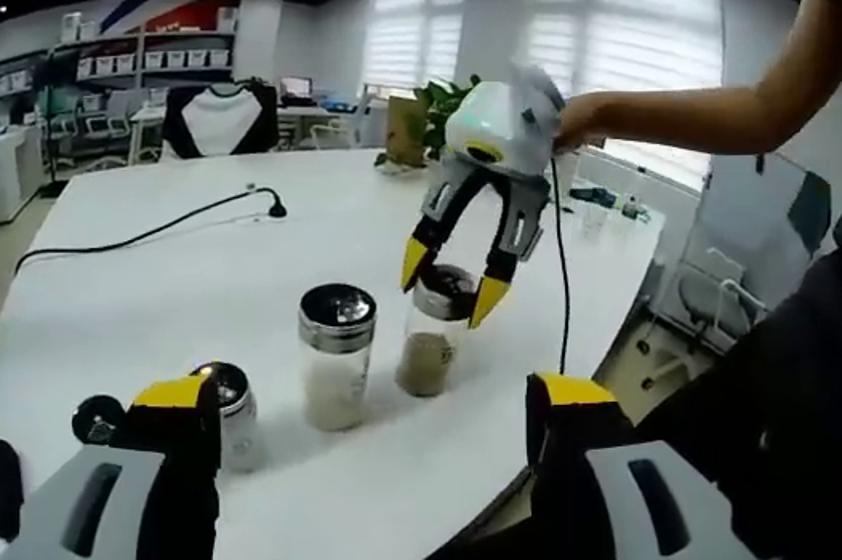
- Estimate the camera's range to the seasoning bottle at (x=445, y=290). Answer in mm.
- 267 millimeters
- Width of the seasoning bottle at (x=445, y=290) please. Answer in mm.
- 50 millimeters
